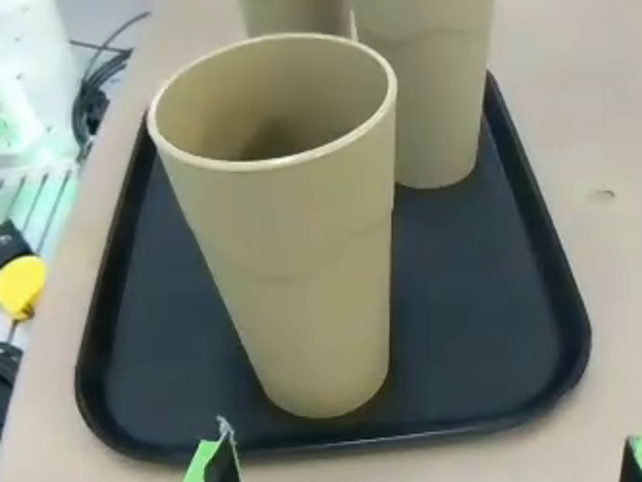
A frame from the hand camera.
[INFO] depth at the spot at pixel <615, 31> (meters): 0.57
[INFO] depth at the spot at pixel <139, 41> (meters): 0.65
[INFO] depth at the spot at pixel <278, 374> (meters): 0.30
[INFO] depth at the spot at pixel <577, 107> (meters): 0.49
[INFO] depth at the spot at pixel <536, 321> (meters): 0.34
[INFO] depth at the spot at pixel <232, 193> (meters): 0.22
